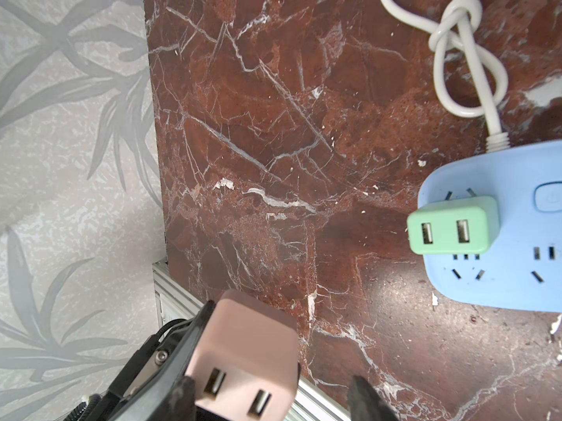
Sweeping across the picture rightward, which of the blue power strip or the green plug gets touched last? the blue power strip
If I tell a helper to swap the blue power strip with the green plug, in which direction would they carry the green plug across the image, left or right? right
